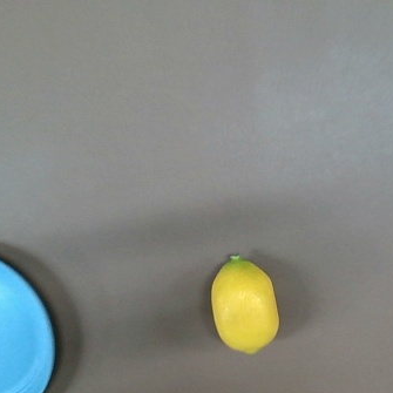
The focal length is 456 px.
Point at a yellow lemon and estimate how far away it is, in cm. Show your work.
Pixel: (245, 304)
Edges: (235, 254), (252, 353)
Apparent size = √((252 − 235)² + (353 − 254)²) = 100 px
True size ≈ 9.1 cm
Depth = focal length × true size ÷ apparent size = 456 × 9.1 ÷ 100 = 41.5 cm
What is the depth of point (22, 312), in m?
0.46
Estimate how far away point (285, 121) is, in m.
0.42
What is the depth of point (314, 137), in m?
0.42
